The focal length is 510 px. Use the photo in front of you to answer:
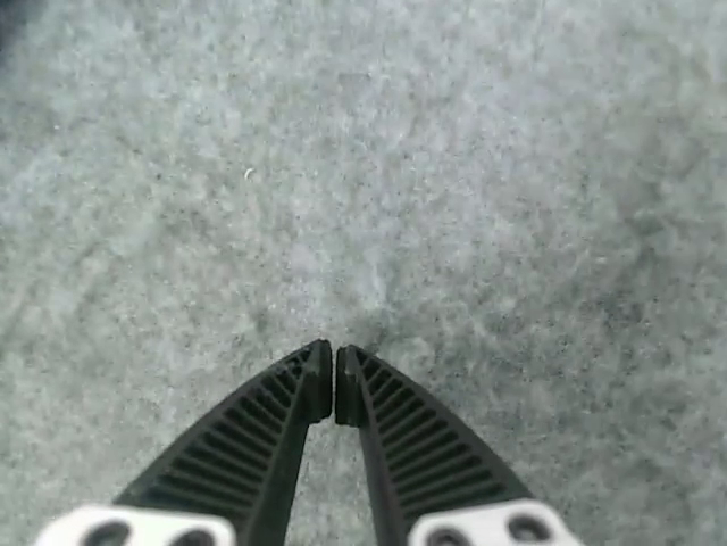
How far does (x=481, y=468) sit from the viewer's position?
0.282 feet

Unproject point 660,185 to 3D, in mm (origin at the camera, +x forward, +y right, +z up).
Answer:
(148, 82, 25)

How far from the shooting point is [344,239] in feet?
0.477

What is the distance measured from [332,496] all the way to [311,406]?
0.032 meters

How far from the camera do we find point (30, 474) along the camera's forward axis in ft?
0.442

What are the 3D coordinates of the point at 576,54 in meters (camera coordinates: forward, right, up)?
(0.154, 0.061, 0.066)

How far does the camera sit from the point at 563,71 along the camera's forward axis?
0.154 metres

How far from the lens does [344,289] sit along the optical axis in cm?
14.3

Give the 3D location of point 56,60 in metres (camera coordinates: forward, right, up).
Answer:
(0.153, -0.095, 0.063)

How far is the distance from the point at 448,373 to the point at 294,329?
44 millimetres

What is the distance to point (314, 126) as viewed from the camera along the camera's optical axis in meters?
0.150

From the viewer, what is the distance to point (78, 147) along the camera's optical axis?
149 mm

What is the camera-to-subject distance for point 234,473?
0.283 ft

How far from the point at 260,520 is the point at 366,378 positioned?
46mm

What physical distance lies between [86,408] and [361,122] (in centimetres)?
11.0

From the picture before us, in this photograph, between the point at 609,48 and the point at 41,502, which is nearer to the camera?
the point at 41,502

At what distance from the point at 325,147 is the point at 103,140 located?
6.4 centimetres

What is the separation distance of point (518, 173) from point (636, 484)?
89 millimetres

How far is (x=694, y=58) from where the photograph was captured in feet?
0.506
